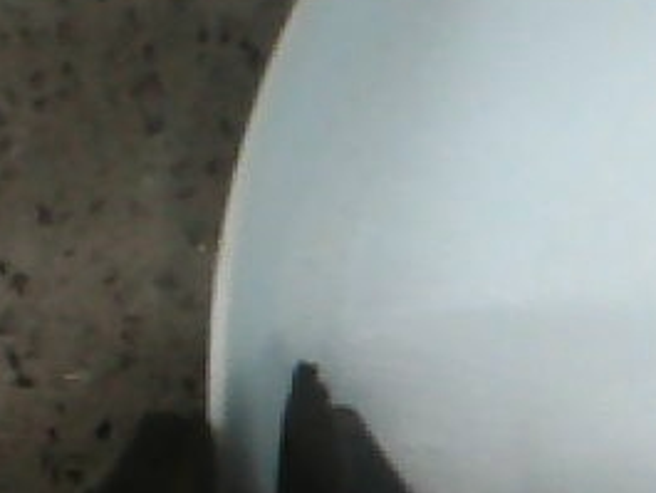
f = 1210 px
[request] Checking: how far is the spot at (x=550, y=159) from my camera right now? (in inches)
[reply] 5.5 inches
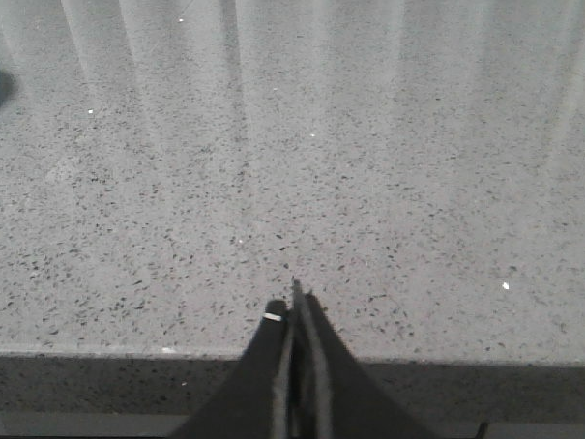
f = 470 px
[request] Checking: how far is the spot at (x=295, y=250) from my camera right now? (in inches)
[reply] 8.3 inches
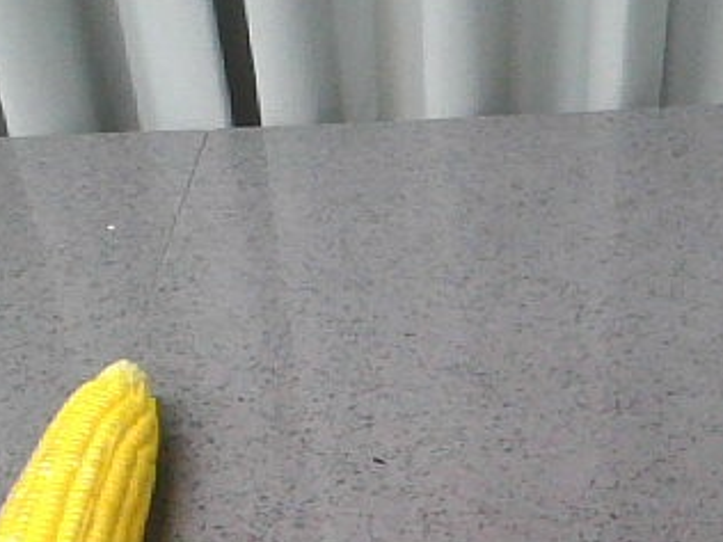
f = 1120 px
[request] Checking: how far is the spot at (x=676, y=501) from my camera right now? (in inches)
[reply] 16.9 inches
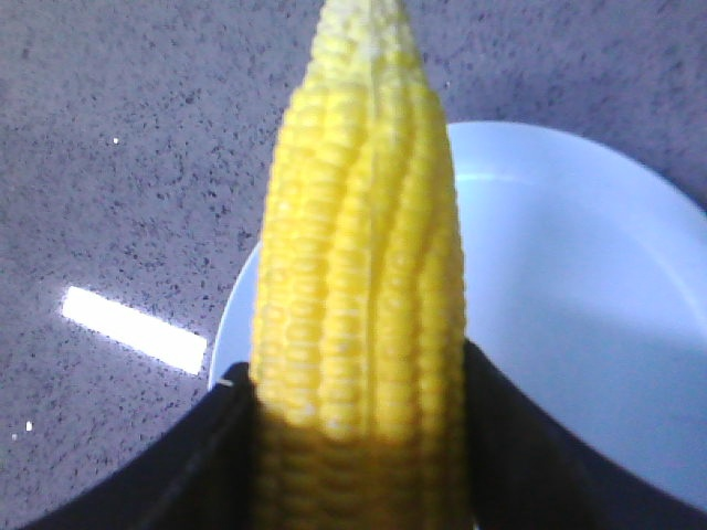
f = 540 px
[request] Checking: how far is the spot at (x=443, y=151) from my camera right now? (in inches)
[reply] 4.2 inches
